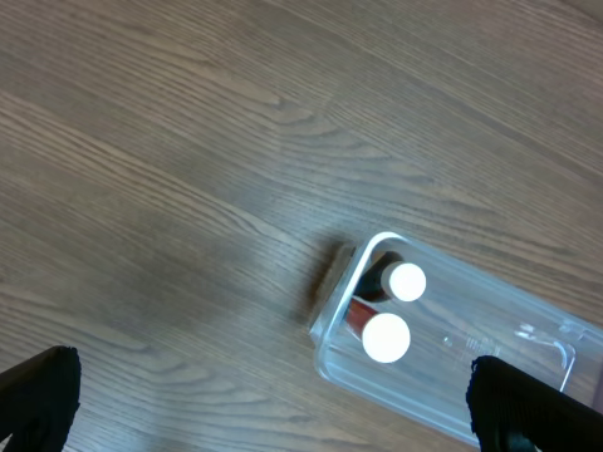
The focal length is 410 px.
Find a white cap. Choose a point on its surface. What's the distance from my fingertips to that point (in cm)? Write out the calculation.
Where the fingertips would meet: pixel (269, 371), depth ≈ 9.5 cm
White cap: pixel (387, 333), depth ≈ 28.4 cm
Ahead = object depth − fingertip depth = 28.4 − 9.5 = 18.9 cm
Right of the fingertips ≈ 8.0 cm
Down from the fingertips ≈ 4.0 cm
Total distance = √(ahead² + right² + down²) = √(18.9² + 8.0² + 4.0²) = 20.9 cm
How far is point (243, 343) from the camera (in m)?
0.412
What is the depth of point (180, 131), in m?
0.408
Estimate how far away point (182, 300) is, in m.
0.405
